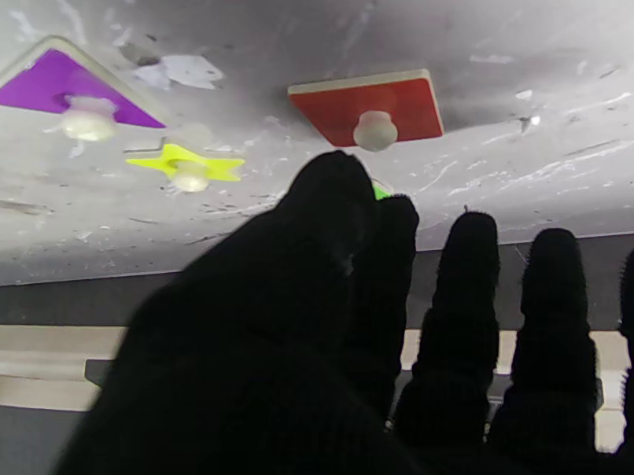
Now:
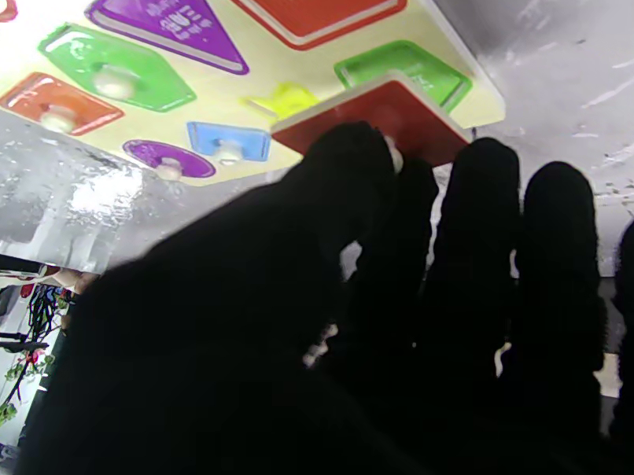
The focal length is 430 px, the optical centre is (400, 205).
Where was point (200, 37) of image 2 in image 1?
out of view
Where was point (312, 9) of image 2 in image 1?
out of view
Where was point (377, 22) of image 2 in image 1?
out of view
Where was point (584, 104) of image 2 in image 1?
[69, 155]
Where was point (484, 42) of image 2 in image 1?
out of view
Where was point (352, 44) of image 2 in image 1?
out of view
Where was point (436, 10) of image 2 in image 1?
out of view
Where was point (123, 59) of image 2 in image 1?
out of view
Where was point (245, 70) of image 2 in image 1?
out of view
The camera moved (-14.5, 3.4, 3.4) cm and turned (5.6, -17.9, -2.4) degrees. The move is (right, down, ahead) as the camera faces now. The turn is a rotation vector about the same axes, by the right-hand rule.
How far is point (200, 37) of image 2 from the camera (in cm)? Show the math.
Same point in image 1: out of view, so can't triangulate
Estimated depth: about 14.7 cm
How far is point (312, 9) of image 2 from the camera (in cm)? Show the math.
Same point in image 1: out of view, so can't triangulate
Estimated depth: about 13.0 cm
